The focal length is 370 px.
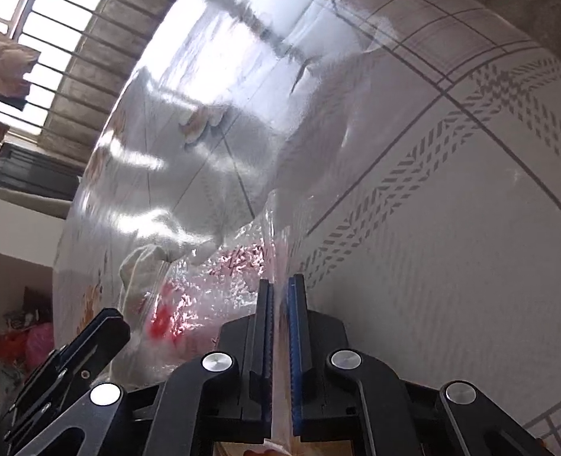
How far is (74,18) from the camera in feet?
5.55

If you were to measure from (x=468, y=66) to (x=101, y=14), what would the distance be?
236.2cm

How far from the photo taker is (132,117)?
0.40m

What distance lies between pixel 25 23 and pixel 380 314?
249.6 cm

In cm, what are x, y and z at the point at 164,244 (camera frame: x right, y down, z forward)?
(-8.0, 1.2, 24.2)

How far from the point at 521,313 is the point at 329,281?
0.07 metres

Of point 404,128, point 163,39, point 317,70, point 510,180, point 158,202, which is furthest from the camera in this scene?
point 163,39

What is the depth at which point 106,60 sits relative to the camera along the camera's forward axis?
77.98 inches

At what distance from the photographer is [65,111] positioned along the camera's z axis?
6.914ft

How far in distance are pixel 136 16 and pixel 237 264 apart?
7.574 ft

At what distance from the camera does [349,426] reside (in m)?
0.07

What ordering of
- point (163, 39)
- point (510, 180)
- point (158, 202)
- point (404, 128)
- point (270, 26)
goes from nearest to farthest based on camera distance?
point (510, 180) → point (404, 128) → point (270, 26) → point (158, 202) → point (163, 39)

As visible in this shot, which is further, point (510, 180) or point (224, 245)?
point (224, 245)

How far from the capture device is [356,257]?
0.12 meters

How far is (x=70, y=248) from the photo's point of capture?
1.749ft

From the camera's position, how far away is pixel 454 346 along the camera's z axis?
88 millimetres

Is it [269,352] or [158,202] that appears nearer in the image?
[269,352]

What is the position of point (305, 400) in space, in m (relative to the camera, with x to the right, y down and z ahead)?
(0.005, 0.039, 0.075)

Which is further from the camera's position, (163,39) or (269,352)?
(163,39)

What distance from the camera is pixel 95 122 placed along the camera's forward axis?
2.26 m

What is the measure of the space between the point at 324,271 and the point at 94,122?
2621 millimetres

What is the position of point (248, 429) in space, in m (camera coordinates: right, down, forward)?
(-0.007, 0.044, 0.070)

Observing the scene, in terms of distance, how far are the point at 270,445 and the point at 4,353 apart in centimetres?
152.9
